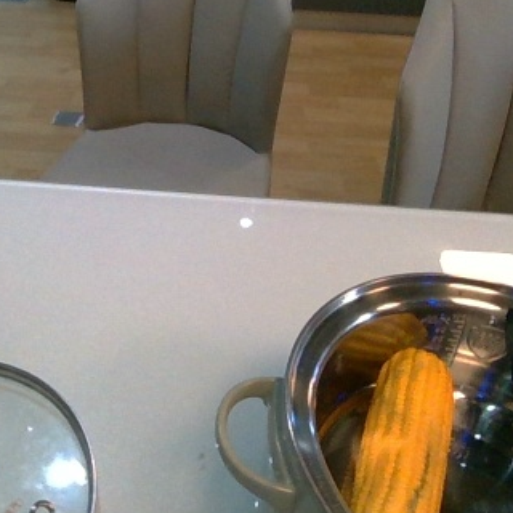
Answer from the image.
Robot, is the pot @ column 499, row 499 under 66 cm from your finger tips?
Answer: yep
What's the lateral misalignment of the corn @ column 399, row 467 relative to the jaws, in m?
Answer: right 0.116 m
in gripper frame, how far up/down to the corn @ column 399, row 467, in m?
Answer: down 0.261 m
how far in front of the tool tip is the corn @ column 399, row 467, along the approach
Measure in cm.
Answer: 15.2 cm
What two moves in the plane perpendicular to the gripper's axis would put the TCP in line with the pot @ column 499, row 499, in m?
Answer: right 0.193 m and down 0.315 m
